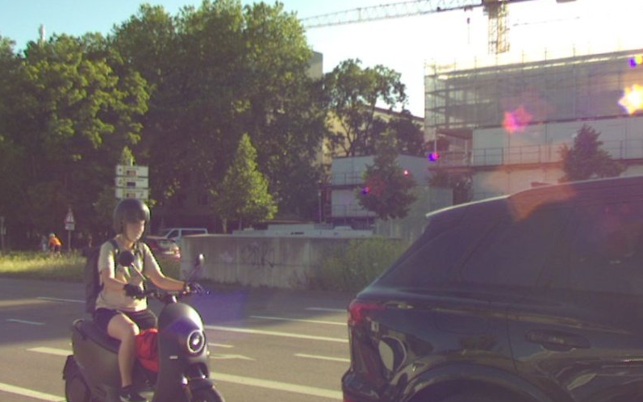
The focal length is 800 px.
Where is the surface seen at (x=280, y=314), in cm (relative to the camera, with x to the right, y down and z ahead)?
(-71, 185, 1350)

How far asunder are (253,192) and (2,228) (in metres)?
34.7

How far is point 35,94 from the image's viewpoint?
63.7m

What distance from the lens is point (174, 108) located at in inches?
3046

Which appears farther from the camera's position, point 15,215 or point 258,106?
point 258,106

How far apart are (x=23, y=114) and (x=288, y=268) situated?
160 ft

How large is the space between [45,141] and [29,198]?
14.2 feet

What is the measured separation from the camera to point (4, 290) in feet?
63.7

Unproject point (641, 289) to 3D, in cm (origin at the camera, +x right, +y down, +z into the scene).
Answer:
(122, 33, 315)

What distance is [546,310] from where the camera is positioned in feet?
10.2

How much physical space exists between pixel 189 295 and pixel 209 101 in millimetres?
69302

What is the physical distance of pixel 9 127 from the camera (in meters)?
71.9

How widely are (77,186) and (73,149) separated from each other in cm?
405

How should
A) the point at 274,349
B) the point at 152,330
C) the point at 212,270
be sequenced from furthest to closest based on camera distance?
the point at 212,270, the point at 274,349, the point at 152,330

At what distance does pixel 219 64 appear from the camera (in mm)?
78698

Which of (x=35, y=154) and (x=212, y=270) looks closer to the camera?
(x=212, y=270)

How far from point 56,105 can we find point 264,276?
50333 mm

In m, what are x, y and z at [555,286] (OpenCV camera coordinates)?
(0.96, 0.35, 3.38)

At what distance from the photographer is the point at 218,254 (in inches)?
707

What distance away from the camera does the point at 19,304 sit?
15.7 m

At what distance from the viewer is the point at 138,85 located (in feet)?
225

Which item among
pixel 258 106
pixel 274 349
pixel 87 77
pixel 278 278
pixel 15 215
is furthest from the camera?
pixel 258 106

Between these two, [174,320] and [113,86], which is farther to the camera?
[113,86]
